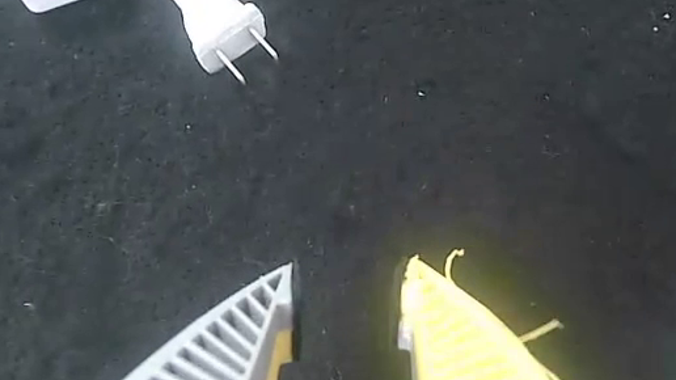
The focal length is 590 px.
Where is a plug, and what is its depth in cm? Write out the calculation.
Position in the image: (227, 28)
Edges: (187, 33), (251, 2)
Span in the image = sqrt((251 - 187)^2 + (33 - 2)^2) = 71 px
Physical span ≈ 2.3 cm
Depth = focal length * physical span / span in the image = 590 * 2.3 / 71 = 19.1 cm
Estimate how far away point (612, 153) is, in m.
0.191
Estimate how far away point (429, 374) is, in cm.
8.7
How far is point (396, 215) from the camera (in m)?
0.182
